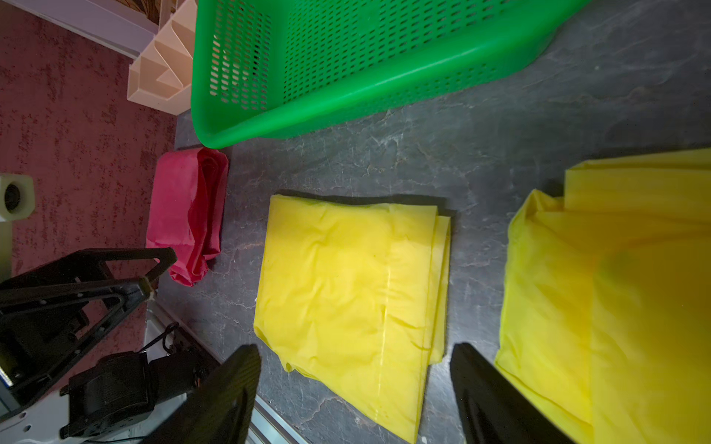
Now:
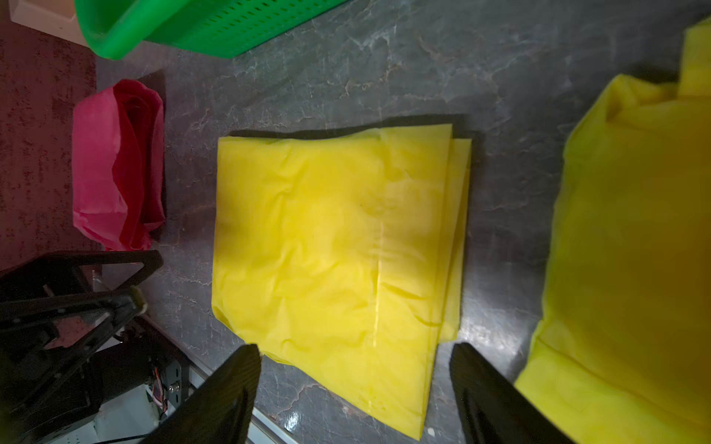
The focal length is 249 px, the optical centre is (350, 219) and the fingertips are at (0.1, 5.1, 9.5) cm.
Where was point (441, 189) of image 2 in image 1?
[429, 249]
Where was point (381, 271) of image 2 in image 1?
[388, 306]
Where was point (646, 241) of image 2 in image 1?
[551, 298]
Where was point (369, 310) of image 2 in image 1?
[378, 336]
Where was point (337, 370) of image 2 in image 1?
[352, 384]
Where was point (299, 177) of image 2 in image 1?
[331, 231]
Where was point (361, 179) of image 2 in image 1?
[375, 237]
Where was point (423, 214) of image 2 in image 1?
[417, 266]
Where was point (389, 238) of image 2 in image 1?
[394, 282]
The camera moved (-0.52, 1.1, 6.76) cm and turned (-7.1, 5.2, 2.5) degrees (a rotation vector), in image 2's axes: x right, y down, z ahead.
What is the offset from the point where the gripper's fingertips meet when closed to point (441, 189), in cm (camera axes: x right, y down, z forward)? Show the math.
Match in image 1: (429, 249)
Lens distortion: small
Without the rotation = (429, 249) rotated by (7.1, -5.2, -2.5) degrees = (405, 215)
Parallax in x = 405 - 441 = -36 px
Pixels from centre = 405 - 350 = 55 px
Depth = (focal length × move right - pixels from centre × move ahead) / parallax = (249 × (-0.52) - 55 × 6.76) / (-36) = (-129.48 - 371.8) / (-36) = -501.28 / (-36) = 13.9 cm
Right of the camera ≈ 5.0 cm
Down from the camera ≈ -1.5 cm
From the fingertips = (right, down, depth) - fingertips = (5.0, -1.5, 13.9) - (0.1, 5.1, 9.5) = (4.9, -6.6, 4.4) cm
Between the fingers? no
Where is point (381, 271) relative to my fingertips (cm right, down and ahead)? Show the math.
Match in image 1: (388, 306)
Lens distortion: small
Without the rotation = (388, 306) rotated by (7.1, -5.2, -2.5) degrees = (367, 271)
Parallax in x = 367 - 381 = -14 px
Pixels from centre = 367 - 350 = 17 px
Depth = (focal length × move right - pixels from centre × move ahead) / parallax = (249 × (-0.52) - 17 × 6.76) / (-14) = (-129.48 - 114.92) / (-14) = -244.4 / (-14) = 17.5 cm
Right of the camera ≈ 2.1 cm
Down from the camera ≈ 3.4 cm
From the fingertips = (right, down, depth) - fingertips = (2.1, 3.4, 17.5) - (0.1, 5.1, 9.5) = (2.0, -1.7, 8.0) cm
Between the fingers? no
